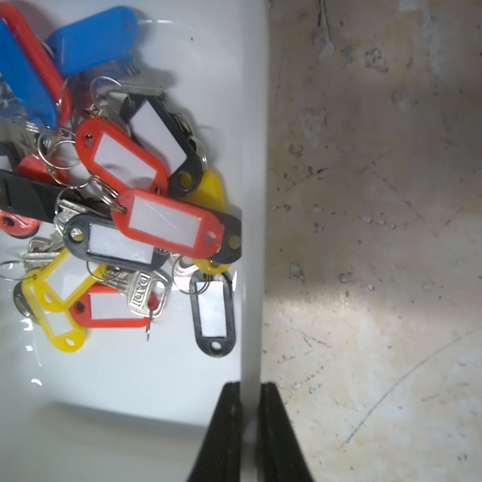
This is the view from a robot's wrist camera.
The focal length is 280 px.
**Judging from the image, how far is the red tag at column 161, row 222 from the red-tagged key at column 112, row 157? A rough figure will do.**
3 centimetres

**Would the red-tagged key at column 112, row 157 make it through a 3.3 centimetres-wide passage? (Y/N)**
Y

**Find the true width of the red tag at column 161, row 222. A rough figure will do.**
2 centimetres

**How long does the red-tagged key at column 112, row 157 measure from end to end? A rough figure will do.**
4 centimetres

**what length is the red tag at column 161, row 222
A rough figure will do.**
4 centimetres

